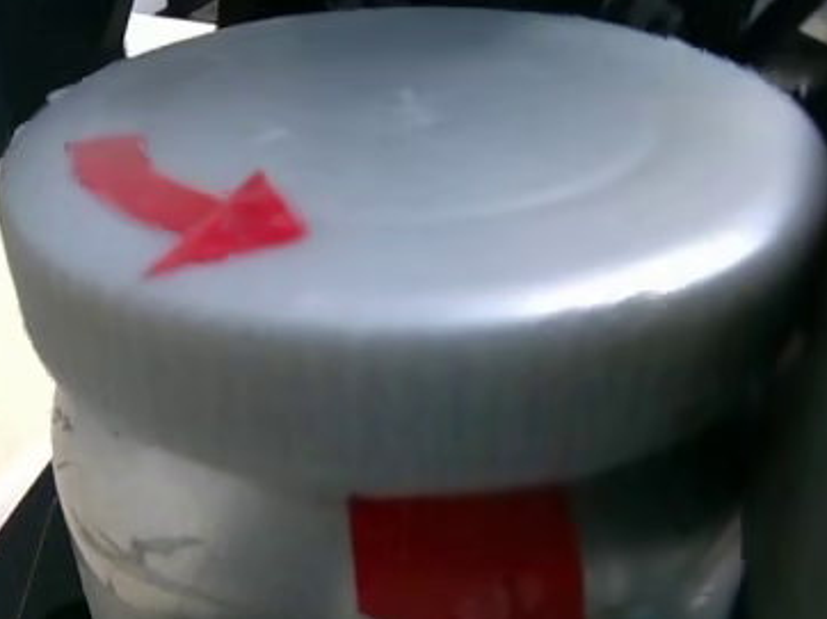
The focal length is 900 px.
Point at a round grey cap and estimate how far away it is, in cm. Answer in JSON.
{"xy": [526, 270], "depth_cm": 5.3}
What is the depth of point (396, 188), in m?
0.061
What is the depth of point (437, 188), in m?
0.061
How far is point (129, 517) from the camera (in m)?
0.068
